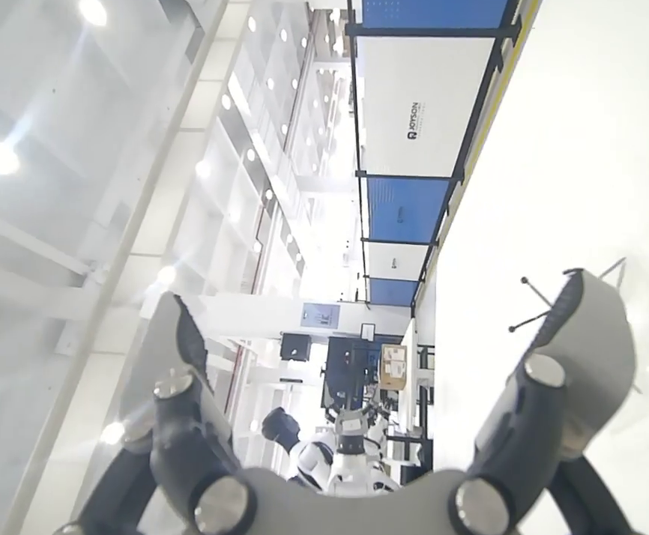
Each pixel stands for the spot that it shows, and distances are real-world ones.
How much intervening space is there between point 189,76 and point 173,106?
0.48 meters

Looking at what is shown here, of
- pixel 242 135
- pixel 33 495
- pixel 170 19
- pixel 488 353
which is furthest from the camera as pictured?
pixel 242 135

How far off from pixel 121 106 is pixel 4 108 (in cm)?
126.9

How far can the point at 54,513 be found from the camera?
386.4 centimetres

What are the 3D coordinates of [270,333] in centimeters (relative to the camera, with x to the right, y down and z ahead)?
(-86.9, 121.2, 630.4)

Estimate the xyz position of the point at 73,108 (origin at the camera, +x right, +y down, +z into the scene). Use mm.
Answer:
(-2773, -1799, 4211)

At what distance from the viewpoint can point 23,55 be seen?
3730mm

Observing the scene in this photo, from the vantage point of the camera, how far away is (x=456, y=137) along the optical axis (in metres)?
2.87

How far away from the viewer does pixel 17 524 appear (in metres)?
3.85

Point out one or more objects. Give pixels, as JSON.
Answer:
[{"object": "zip ties", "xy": [529, 321]}]

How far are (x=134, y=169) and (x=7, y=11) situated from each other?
1.76 m

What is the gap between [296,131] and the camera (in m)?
6.79

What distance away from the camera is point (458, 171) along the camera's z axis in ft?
10.61

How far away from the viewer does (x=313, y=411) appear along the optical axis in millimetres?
6496

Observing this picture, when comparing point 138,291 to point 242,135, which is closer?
point 138,291

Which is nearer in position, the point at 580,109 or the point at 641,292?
the point at 641,292

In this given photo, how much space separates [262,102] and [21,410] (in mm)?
5513

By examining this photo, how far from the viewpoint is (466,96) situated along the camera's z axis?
2.54 metres
